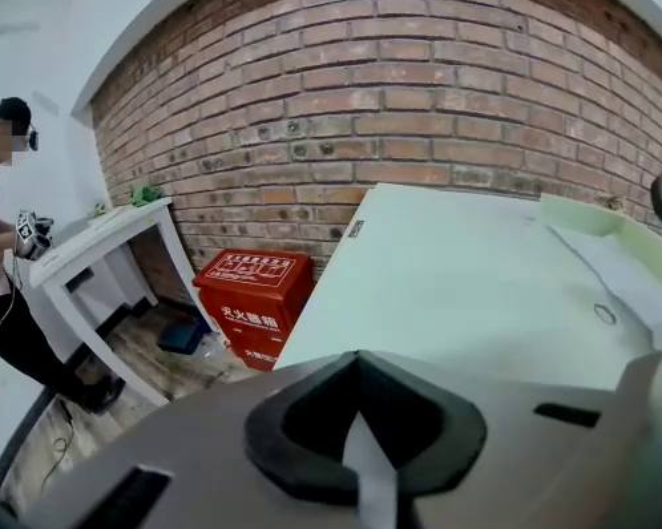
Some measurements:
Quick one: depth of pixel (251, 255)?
65.9 centimetres

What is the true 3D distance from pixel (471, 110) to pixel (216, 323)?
102.1 centimetres

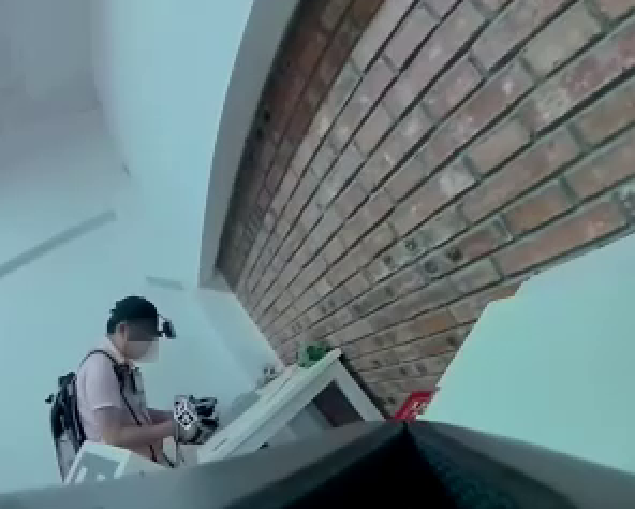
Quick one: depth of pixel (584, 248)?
37.4 centimetres

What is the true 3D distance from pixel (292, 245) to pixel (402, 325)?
45.7 centimetres

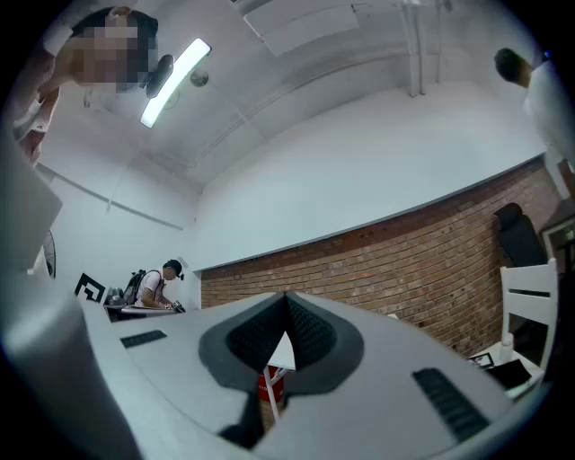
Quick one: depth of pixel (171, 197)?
199.7 centimetres

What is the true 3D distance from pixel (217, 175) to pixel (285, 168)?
160.9 centimetres

